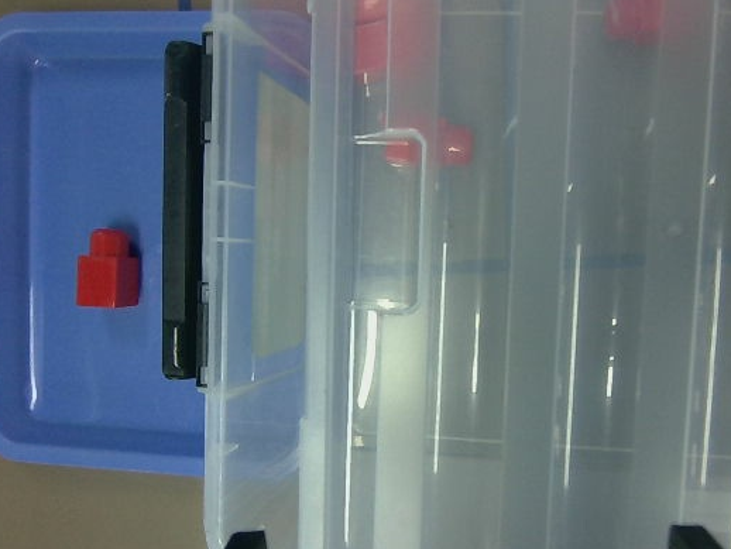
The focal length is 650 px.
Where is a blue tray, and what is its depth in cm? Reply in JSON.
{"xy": [75, 390], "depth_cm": 50.1}
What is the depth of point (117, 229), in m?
0.492
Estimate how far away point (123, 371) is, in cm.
49.9
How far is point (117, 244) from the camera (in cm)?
47.0
